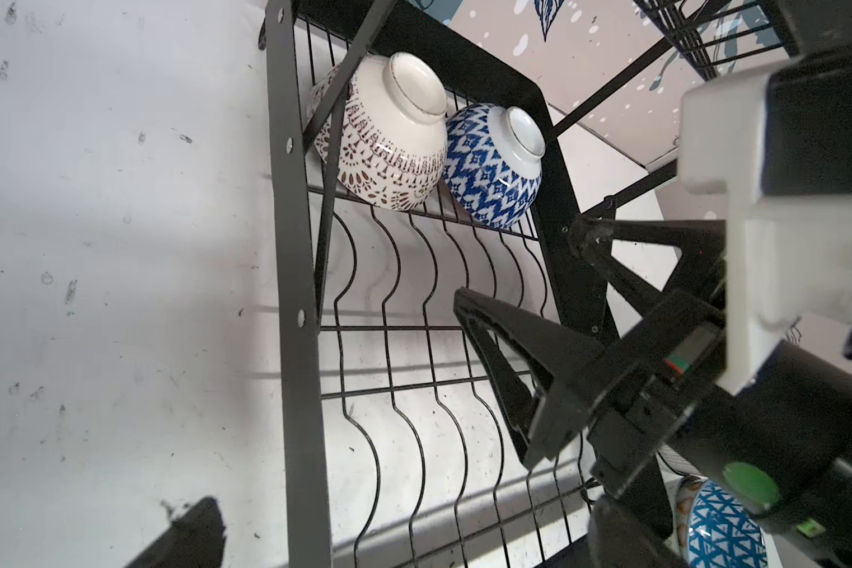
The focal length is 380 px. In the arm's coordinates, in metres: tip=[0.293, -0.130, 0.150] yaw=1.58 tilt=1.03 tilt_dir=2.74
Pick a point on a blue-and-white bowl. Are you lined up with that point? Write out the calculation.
Blue-and-white bowl: at (494, 135)
Going straight down, the gripper lands at: (251, 502)
Offset right in the picture ≈ 0.135 m
Offset up in the picture ≈ 0.255 m
Picture right, in the arm's axes = (cos(yaw), sin(yaw)) = (cos(1.58), sin(1.58)) = (-0.009, 1.000)
Picture up, in the arm's axes = (-sin(yaw), cos(yaw)) = (-1.000, -0.009)
Move = offset right × picture right + offset up × picture up = 0.135 × (-0.009, 1.000) + 0.255 × (-1.000, -0.009) = (-0.256, 0.133) m
Goal = tip + move = (0.293, -0.130) + (-0.256, 0.133) = (0.037, 0.003) m
Distance to move = √((-0.256)² + 0.133²) = 0.288 m
Lined up (within 0.02 m)? 0.288 ≥ 0.02, so no
